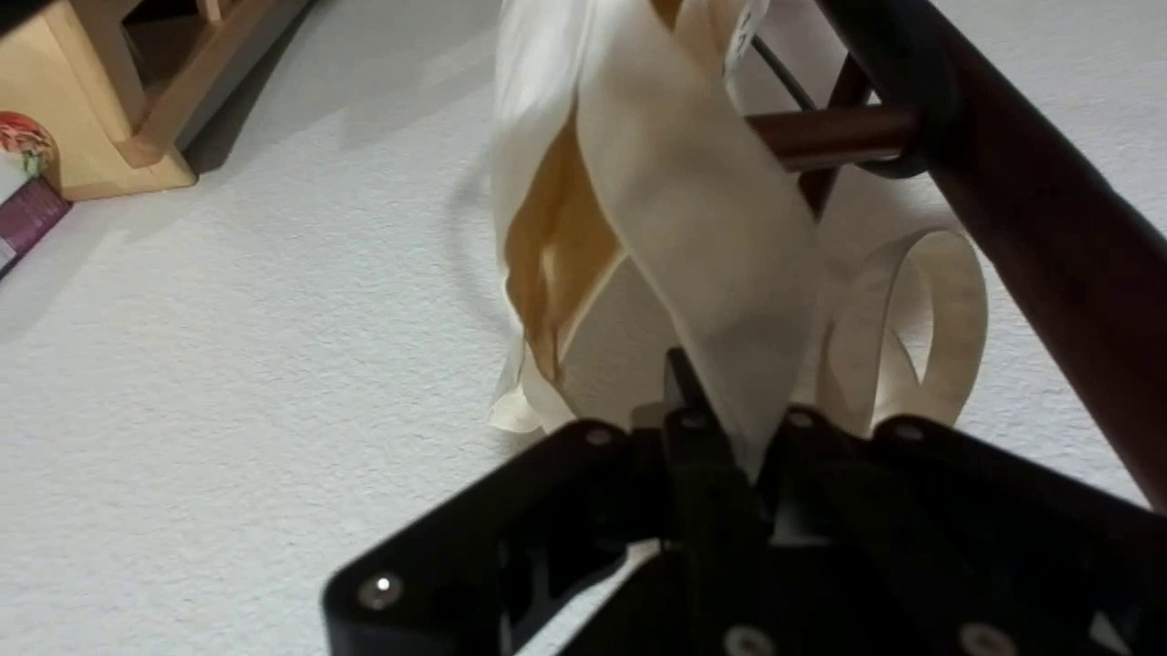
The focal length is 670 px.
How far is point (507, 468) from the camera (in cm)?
11.1
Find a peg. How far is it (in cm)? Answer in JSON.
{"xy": [838, 137], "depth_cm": 21.5}
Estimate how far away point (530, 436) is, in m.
0.453
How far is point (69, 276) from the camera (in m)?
0.672
